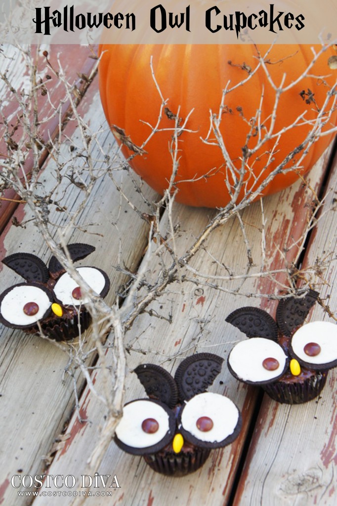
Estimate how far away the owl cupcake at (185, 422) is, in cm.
78.8
